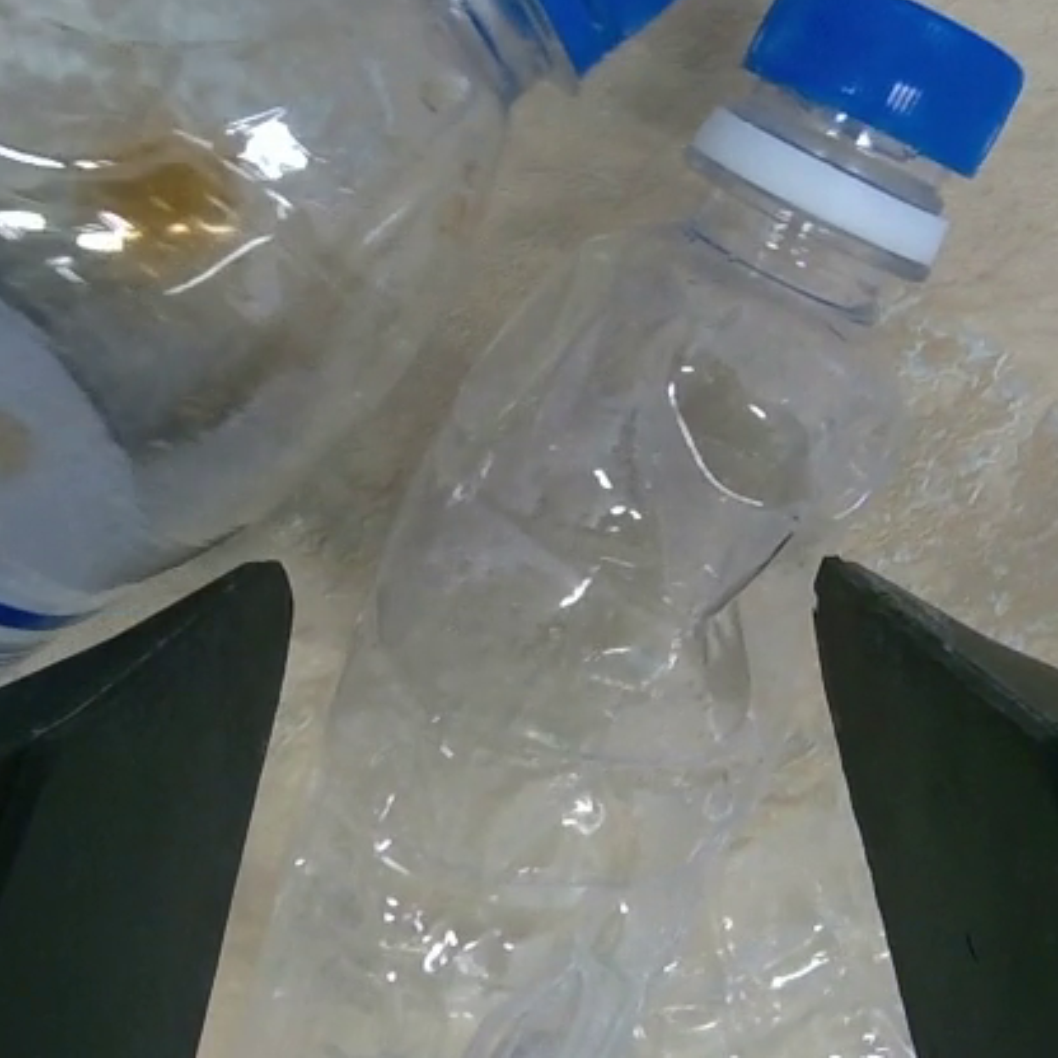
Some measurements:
Query: To place a cup beside the blue cap seen at (863, 52) on the side away from the bottle seen at (553, 741), should it go left or right of the blue cap seen at (863, 52) in the image?
A) left
B) right
Result: B) right
Query: Moving at the same steady speed straight from the camera, which could the gripper reach last, the bottle seen at (553, 741) or the blue cap seen at (863, 52)?
A) the bottle
B) the blue cap
Result: A) the bottle
Query: Where, left or right, would the blue cap seen at (863, 52) be in a top-bottom flipped copy of the picture?
A) right
B) left
Result: A) right
Query: Moving at the same steady speed straight from the camera, which could the gripper reach last, the bottle seen at (553, 741) or the blue cap seen at (863, 52)?
A) the bottle
B) the blue cap
Result: A) the bottle
